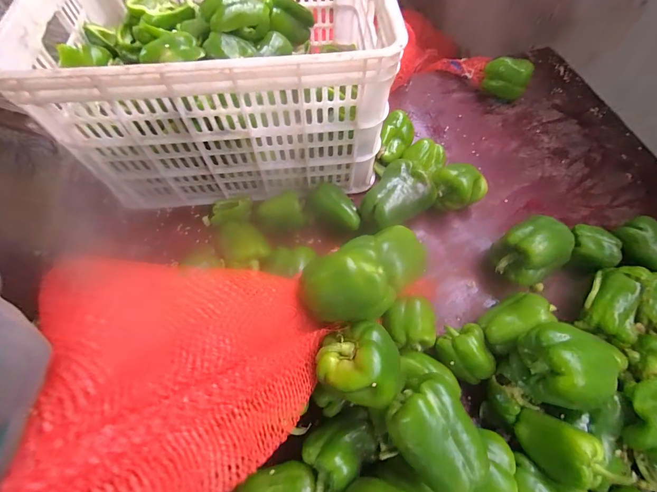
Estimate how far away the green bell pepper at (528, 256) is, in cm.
51.9
